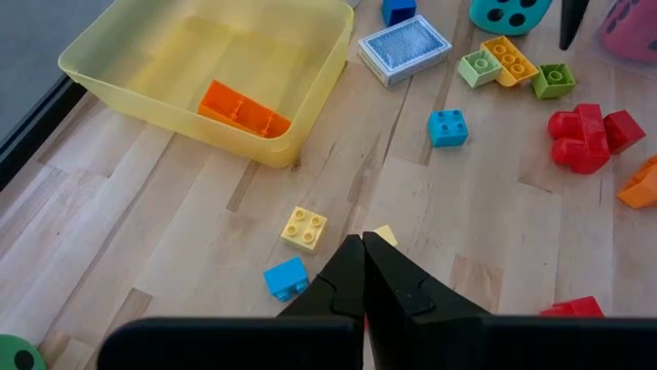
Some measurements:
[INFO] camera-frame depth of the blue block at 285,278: 26.4 centimeters
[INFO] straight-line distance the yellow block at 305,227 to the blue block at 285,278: 5.0 centimeters
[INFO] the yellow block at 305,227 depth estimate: 29.5 centimeters
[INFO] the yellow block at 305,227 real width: 3.3 centimeters
